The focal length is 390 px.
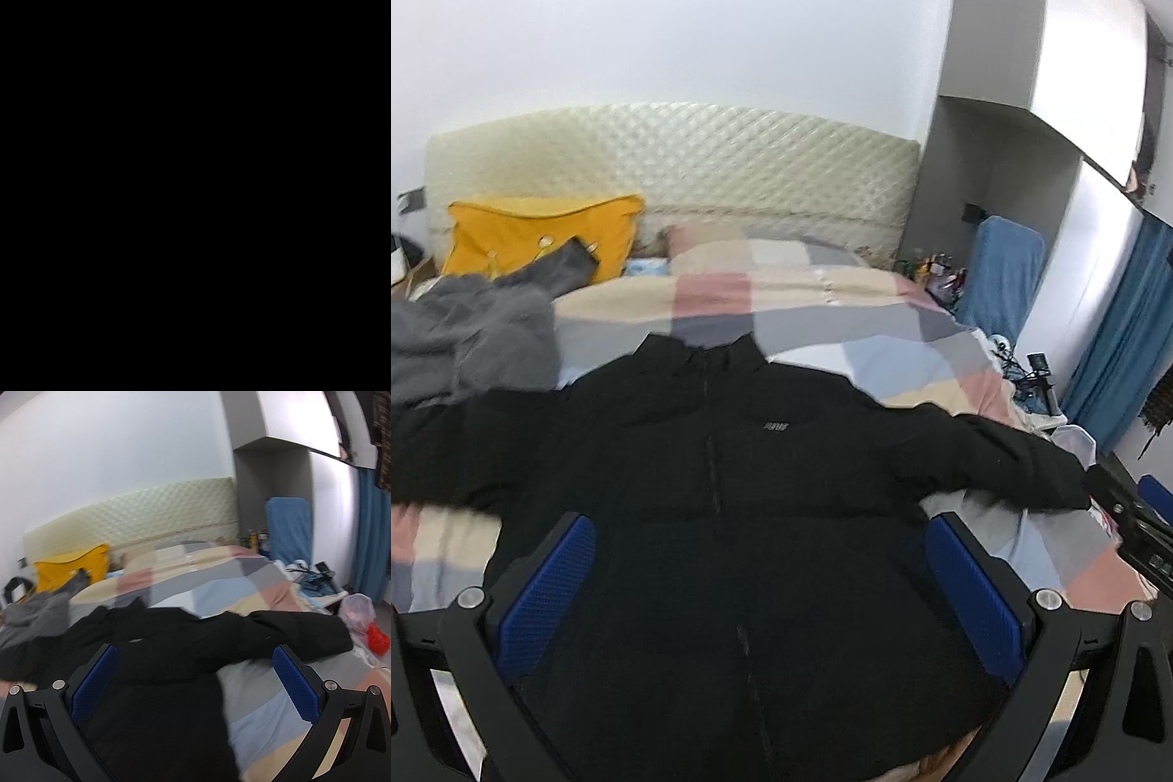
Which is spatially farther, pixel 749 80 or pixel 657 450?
pixel 749 80

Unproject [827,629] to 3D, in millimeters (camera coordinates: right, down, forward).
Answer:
(46, 228, 325)

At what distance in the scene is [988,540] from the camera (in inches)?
19.94

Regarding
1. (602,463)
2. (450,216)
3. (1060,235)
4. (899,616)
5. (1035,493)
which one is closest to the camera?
(899,616)

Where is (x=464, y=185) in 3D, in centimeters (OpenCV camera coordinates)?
(-98.1, -66.1, 79.5)

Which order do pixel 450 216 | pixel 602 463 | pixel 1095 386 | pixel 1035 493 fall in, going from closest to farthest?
pixel 602 463 → pixel 1035 493 → pixel 450 216 → pixel 1095 386

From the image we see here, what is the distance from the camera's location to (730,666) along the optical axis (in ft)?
0.899

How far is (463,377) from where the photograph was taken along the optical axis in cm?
49.4

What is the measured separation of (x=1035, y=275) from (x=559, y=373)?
1.435 m

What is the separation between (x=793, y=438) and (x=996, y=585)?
1.545ft

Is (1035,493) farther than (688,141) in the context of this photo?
No

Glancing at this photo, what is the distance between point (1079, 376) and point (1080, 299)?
1.831 feet

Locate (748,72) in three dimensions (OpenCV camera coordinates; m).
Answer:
(-0.088, -1.004, 0.927)

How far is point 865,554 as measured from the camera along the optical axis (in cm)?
43.4

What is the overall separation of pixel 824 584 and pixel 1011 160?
5.340ft

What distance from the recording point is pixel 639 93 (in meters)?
0.883

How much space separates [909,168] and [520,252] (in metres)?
1.304

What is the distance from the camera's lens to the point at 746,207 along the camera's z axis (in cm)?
114.7

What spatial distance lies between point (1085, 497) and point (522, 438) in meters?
0.930

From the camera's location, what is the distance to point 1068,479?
55.3 centimetres

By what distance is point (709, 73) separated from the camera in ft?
2.952

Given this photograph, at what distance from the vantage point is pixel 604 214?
93.3cm

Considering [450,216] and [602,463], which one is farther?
[450,216]
